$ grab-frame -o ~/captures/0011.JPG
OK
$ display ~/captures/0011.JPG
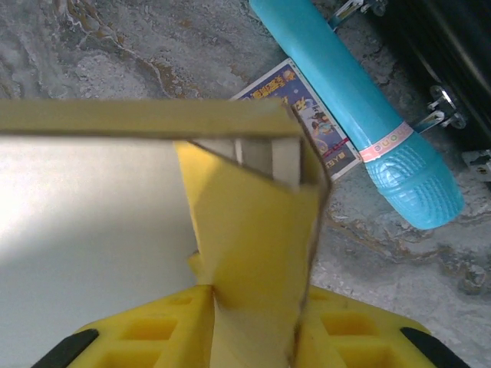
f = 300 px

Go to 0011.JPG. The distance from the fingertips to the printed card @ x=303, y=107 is one hundred forty-nine millimetres.
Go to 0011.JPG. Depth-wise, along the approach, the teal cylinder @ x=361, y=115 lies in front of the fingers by one hundred twenty-seven millimetres.
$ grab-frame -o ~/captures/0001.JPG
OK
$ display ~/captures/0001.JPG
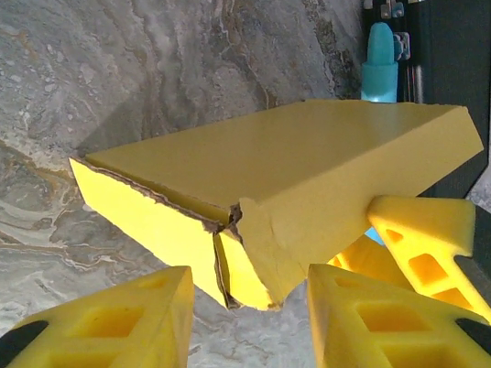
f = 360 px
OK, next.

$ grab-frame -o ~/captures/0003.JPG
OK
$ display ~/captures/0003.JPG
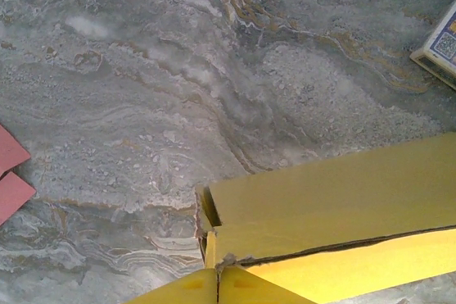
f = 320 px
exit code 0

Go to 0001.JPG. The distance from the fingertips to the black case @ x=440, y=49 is three hundred forty-nine millimetres.
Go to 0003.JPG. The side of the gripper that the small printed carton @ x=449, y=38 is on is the right.
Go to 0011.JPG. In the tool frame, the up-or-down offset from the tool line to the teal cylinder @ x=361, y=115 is twenty-nine millimetres up.
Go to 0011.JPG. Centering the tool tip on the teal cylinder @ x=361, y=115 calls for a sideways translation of seventy-four millimetres right.
